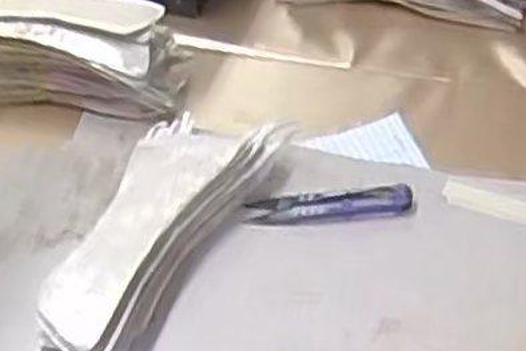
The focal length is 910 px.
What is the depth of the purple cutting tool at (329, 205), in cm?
55.4
